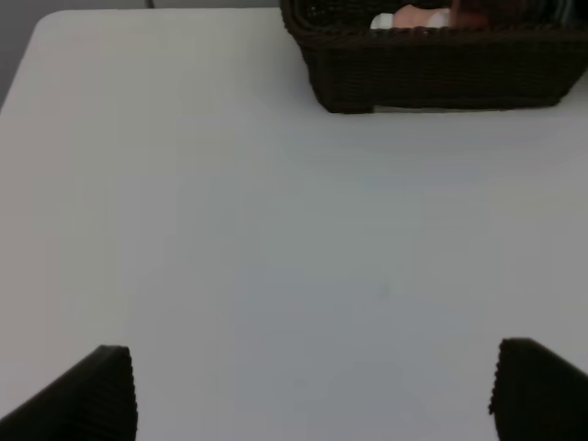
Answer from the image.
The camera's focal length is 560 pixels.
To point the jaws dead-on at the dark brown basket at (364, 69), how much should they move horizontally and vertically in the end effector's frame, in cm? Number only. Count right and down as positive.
(5.6, -1.0)
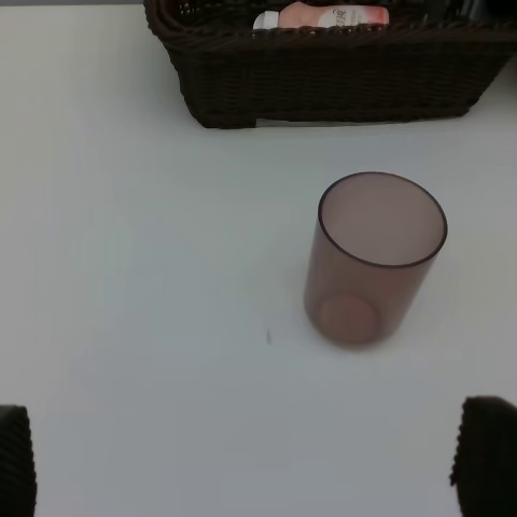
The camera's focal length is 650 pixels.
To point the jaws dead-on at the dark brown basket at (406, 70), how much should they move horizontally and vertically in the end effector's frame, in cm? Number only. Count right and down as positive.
(13.3, -1.5)
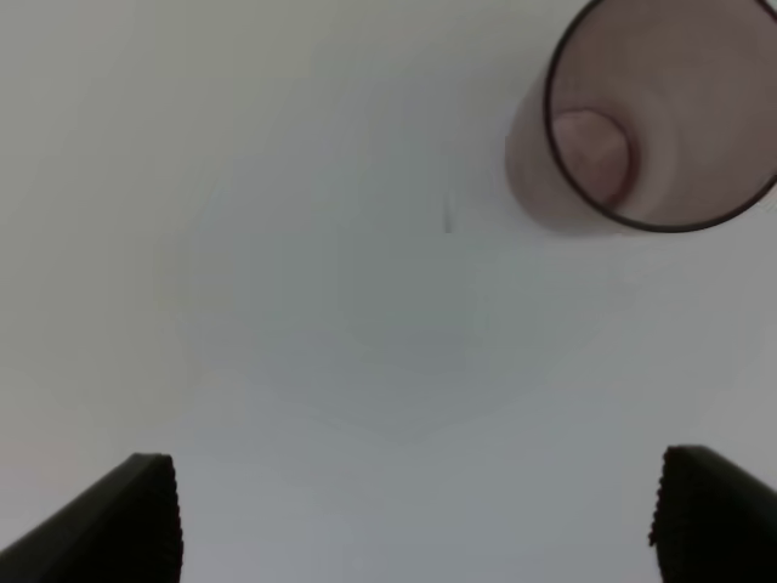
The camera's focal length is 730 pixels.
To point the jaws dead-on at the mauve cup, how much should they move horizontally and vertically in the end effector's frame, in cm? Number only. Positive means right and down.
(9.2, -2.5)
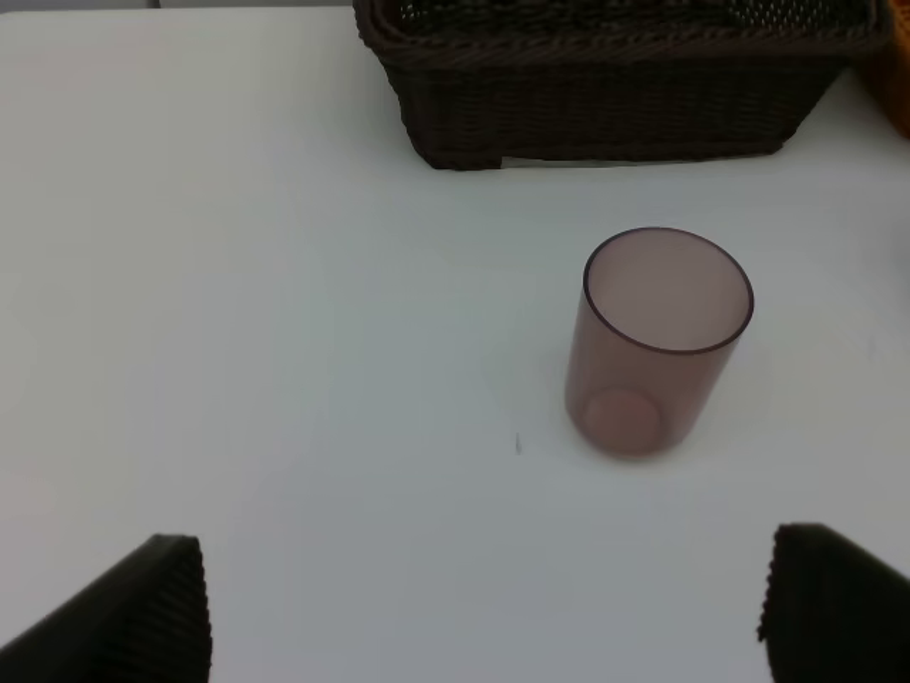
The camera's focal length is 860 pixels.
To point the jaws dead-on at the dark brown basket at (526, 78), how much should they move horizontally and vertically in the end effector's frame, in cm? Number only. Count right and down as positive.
(3.4, -2.6)
